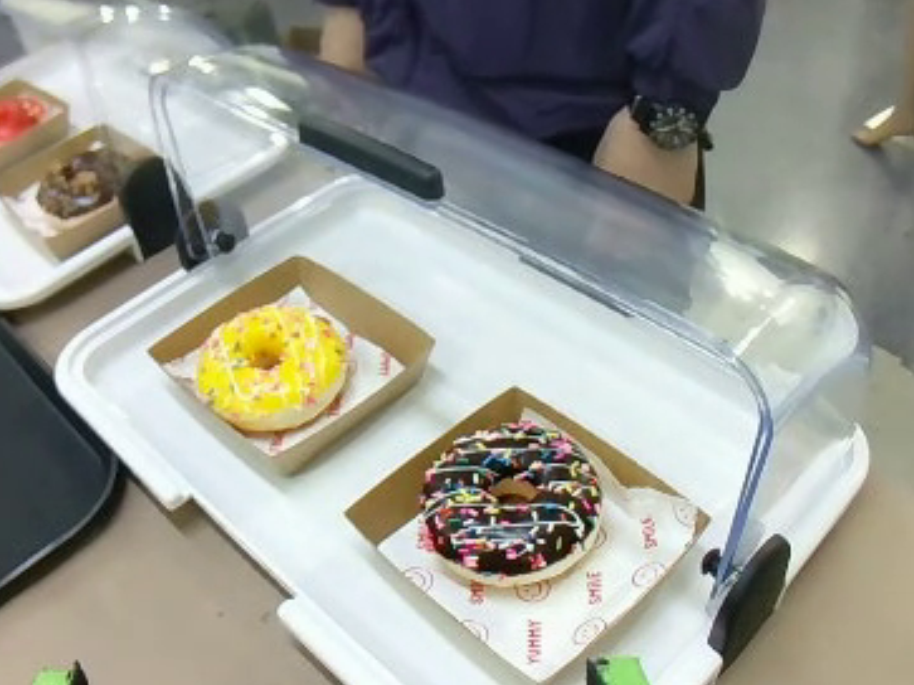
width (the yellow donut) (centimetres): 9.4
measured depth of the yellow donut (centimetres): 56.5
